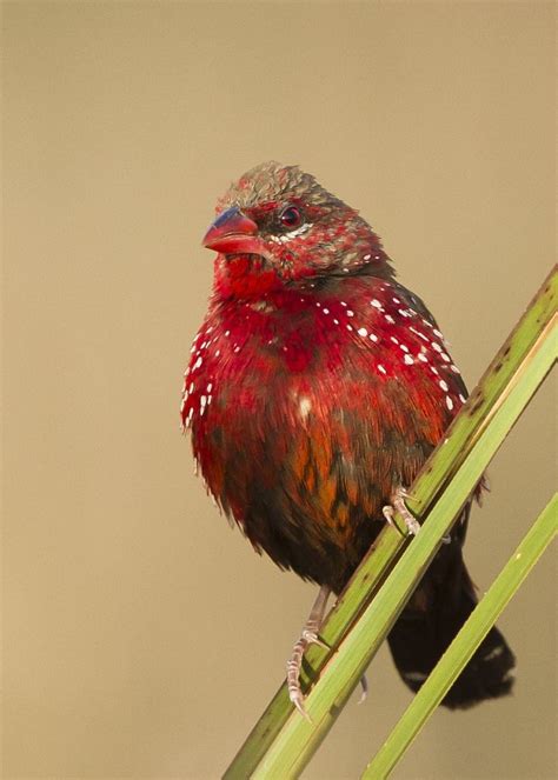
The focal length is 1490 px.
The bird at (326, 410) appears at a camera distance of 22 centimetres.
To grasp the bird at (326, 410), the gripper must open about 4 centimetres.
